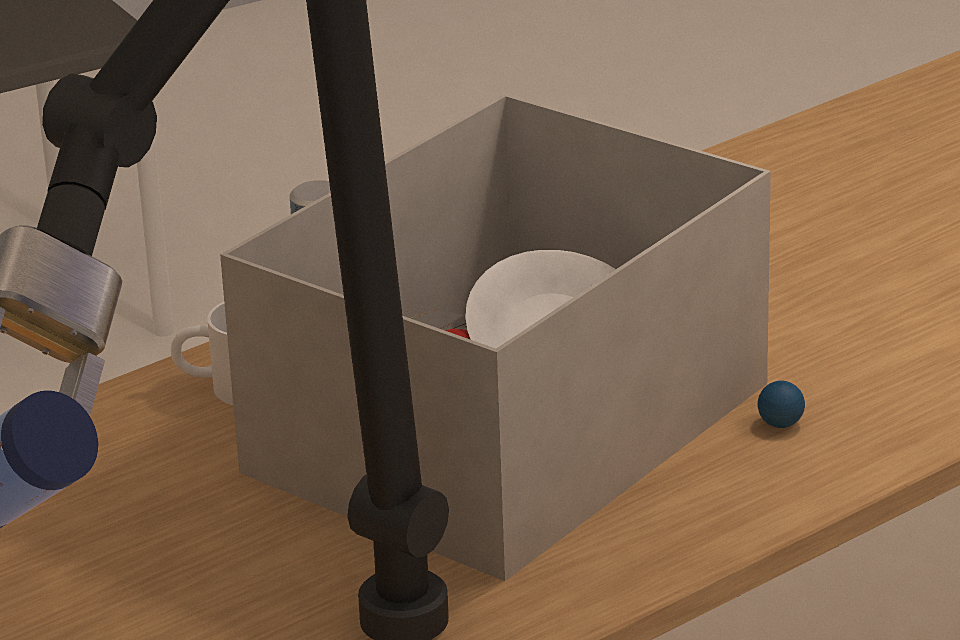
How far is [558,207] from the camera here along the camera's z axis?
107.82 inches

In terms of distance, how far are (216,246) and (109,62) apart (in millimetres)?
2312

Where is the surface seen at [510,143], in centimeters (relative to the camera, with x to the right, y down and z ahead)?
(2.9, -16.9, 274.4)

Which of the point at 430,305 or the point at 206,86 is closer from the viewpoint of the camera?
the point at 430,305

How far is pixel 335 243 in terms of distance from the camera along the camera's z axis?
2.574 meters

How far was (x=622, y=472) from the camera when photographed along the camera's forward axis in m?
2.501

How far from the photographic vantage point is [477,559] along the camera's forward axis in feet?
7.897

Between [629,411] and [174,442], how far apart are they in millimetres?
429

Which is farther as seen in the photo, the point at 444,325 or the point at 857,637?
the point at 857,637

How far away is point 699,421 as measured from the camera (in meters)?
2.585

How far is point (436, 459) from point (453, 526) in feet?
0.205

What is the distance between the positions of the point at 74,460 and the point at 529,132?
0.975 m

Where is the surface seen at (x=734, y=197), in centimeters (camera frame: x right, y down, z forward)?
(22.4, -10.8, 252.4)

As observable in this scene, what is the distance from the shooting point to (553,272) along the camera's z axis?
8.741ft

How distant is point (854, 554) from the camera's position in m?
3.544

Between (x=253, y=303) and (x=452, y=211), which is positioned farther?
(x=452, y=211)

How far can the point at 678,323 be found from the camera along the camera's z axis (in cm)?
250.7
